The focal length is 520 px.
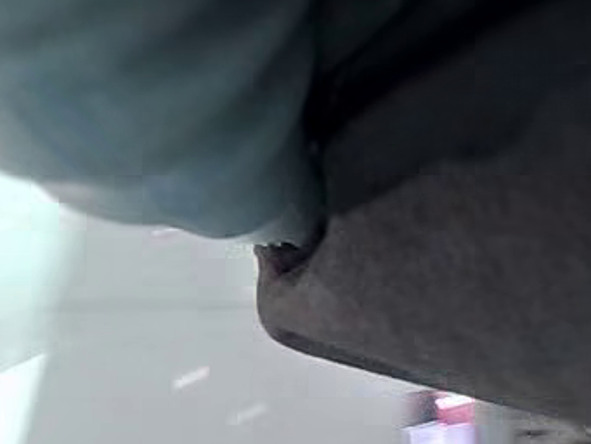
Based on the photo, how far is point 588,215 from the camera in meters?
0.065

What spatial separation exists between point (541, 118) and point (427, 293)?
35 millimetres

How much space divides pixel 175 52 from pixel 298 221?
0.041 meters

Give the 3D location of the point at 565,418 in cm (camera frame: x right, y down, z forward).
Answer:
(4.2, 3.1, 7.5)

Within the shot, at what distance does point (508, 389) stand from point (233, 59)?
0.209 ft

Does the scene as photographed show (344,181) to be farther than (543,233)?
Yes

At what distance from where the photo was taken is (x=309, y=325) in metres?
0.108

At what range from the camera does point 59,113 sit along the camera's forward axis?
0.069 meters

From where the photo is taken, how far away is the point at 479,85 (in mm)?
74

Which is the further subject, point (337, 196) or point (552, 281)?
point (337, 196)

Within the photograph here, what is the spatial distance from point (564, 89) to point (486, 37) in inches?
0.53

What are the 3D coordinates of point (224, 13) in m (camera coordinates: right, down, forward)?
(-0.008, -0.024, 0.065)

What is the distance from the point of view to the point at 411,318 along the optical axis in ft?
0.304

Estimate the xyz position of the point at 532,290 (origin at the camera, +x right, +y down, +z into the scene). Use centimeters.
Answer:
(3.5, 1.0, 7.4)

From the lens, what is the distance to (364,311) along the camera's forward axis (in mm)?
99

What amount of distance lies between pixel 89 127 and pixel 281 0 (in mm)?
29

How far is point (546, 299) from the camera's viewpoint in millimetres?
72

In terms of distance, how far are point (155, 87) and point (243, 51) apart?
0.012 meters

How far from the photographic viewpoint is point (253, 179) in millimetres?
85

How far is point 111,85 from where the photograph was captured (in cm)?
6.5

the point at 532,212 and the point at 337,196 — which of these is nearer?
the point at 532,212
